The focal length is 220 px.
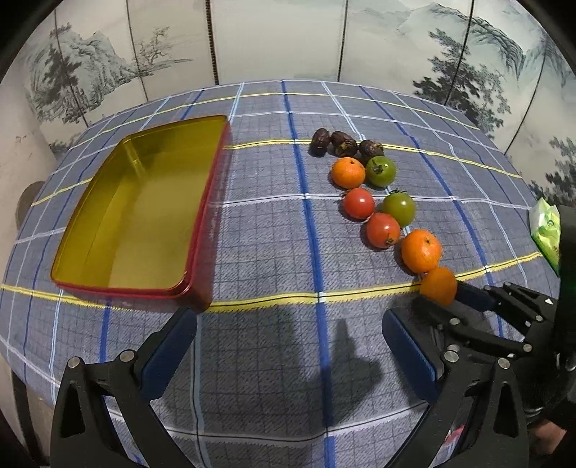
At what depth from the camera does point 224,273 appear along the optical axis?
0.601 ft

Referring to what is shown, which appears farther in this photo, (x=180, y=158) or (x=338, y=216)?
(x=180, y=158)

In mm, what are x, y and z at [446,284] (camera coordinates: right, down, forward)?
(126, 33, 141)

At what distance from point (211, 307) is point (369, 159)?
0.24 metres

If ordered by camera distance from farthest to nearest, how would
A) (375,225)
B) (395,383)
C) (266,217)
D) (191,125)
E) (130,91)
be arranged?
(130,91)
(191,125)
(266,217)
(375,225)
(395,383)

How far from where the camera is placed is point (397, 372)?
0.452ft

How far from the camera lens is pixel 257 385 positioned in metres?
0.13

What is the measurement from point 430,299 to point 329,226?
4.53 inches

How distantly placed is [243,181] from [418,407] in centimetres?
28.6

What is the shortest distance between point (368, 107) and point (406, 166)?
8.13 inches

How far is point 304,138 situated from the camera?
0.963 ft

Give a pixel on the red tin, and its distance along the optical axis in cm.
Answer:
[144, 202], 22.8 cm

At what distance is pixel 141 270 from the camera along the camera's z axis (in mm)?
181

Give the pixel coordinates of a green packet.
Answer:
(545, 230)

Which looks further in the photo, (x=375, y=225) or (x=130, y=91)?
(x=130, y=91)

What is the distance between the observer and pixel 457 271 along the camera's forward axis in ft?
0.60

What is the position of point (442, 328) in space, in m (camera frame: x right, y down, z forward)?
(0.108, 0.060, 0.118)

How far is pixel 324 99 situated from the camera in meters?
0.39

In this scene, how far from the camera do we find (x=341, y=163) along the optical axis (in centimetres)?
22.3
